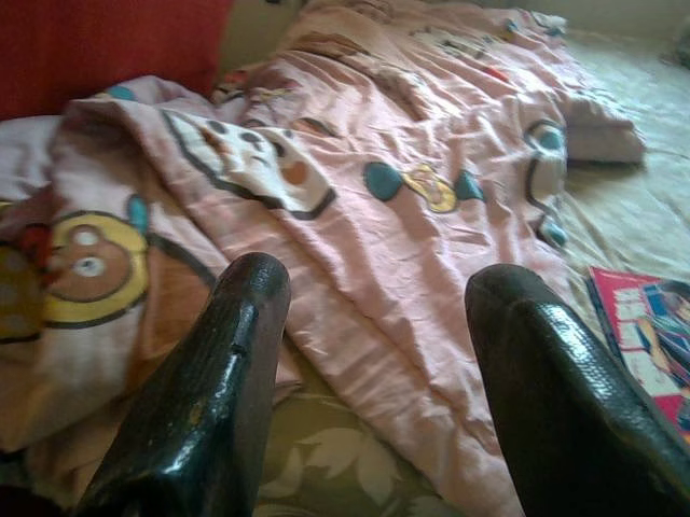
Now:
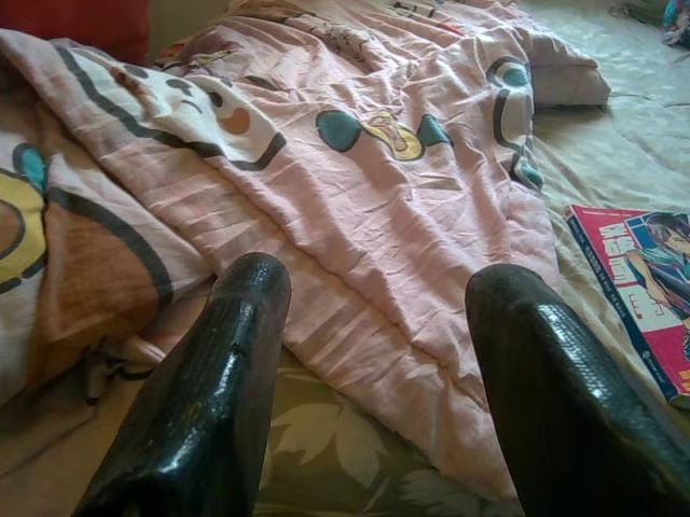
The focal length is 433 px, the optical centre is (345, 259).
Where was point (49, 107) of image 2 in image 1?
[150, 163]
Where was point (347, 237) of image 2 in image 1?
[382, 285]
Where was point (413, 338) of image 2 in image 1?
[431, 381]
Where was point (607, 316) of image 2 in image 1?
hidden
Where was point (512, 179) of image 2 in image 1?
[537, 238]
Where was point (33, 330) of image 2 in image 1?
[133, 349]
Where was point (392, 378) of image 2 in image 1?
[411, 415]
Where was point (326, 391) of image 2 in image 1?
[353, 419]
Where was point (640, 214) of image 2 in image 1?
[656, 281]
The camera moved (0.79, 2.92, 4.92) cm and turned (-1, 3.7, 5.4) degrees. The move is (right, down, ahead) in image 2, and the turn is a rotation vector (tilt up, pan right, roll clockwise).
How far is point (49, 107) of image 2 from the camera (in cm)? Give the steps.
In image 1: (150, 163)
Lens distortion: small
Without the rotation = (150, 163) rotated by (1, -3.7, -5.4) degrees = (106, 173)
Parallax in y = 173 − 107 = 66 px
Pixels from centre = 173 − 259 = -86 px
Depth = (focal length × move down − pixels from centre × move ahead) / parallax = (433 × 2.92 − (-86) × 4.92) / 66 = (1264.36 − (-423.12)) / 66 = 1687.48 / 66 = 25.6 cm
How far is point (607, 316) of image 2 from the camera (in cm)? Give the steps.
In image 1: hidden, so can't triangulate
Depth ≈ 32.1 cm
